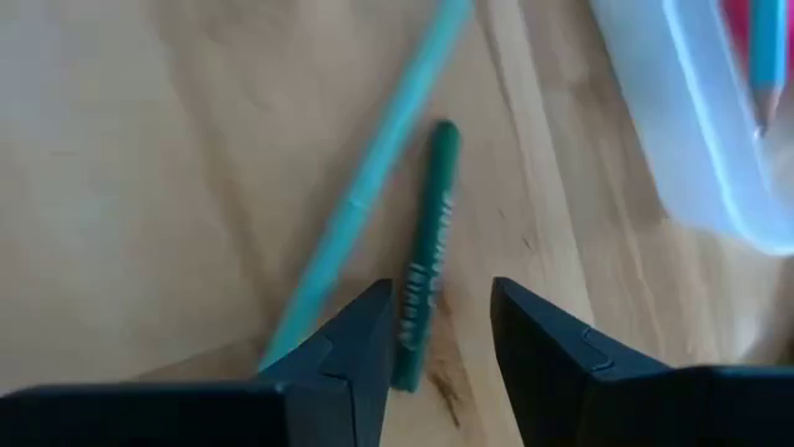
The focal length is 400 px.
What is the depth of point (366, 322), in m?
0.078
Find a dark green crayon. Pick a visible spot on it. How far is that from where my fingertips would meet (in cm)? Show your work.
Where the fingertips would meet: at (443, 293), depth ≈ 10.9 cm
Dark green crayon: at (426, 248), depth ≈ 11.0 cm
Forward = object depth − fingertip depth = 11.0 − 10.9 = 0.1 cm
Right of the fingertips ≈ -0.5 cm
Down from the fingertips ≈ -1.2 cm
Total distance = √(forward² + right² + down²) = √(0.1² + (-0.5)² + (-1.2)²) = 1.3 cm
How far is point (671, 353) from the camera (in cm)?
13.1
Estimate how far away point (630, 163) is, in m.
0.125
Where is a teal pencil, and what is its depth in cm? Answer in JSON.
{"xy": [360, 186], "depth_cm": 10.8}
